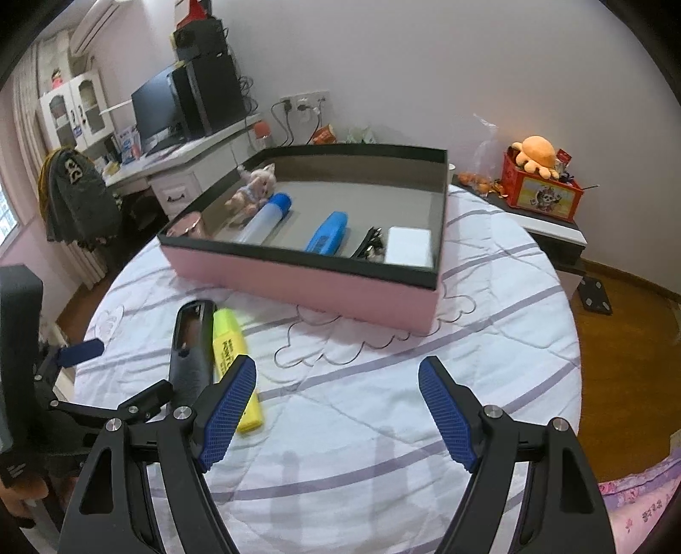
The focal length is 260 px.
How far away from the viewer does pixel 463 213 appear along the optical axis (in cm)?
26.9

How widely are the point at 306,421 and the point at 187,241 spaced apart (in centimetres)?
18.8

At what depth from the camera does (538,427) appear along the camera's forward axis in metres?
0.06

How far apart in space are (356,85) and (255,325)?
109.5 cm

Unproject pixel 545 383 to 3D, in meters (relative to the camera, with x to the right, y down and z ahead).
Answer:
(0.146, 0.064, 0.131)

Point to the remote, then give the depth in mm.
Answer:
(192, 341), 189 mm

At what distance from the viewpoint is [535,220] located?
29.05 inches

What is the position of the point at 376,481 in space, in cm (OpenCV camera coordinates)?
(2.2, 10.5, 11.7)

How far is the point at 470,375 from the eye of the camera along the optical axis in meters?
0.15

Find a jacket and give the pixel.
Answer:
[72,196]

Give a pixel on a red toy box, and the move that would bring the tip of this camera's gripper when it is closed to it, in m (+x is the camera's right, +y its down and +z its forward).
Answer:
(541, 192), offset (0.761, -0.406, 0.571)

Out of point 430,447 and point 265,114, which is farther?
point 265,114

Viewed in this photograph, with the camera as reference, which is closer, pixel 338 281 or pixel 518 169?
pixel 338 281

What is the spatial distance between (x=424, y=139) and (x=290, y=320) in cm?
105.6

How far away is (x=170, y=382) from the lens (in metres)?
0.17

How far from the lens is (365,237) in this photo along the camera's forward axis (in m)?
0.24

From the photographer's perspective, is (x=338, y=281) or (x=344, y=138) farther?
(x=344, y=138)

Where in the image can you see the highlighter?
(232, 358)

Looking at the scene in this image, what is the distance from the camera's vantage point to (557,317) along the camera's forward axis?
0.16m

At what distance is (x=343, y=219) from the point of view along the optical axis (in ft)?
0.83

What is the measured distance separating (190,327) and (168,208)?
40.58 inches

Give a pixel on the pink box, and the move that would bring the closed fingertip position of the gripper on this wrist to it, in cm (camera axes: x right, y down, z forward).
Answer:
(307, 286), offset (-2.2, -4.1, 6.2)
